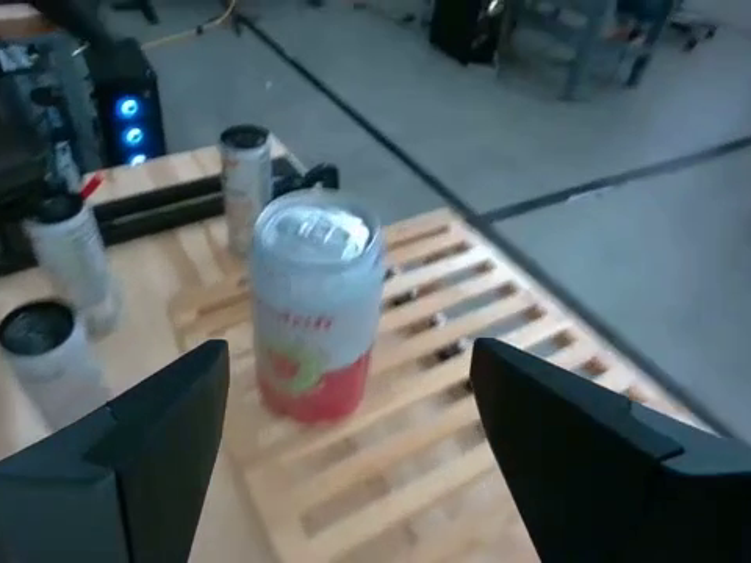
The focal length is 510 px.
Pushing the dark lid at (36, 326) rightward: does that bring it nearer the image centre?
yes
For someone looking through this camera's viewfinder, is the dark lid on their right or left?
left
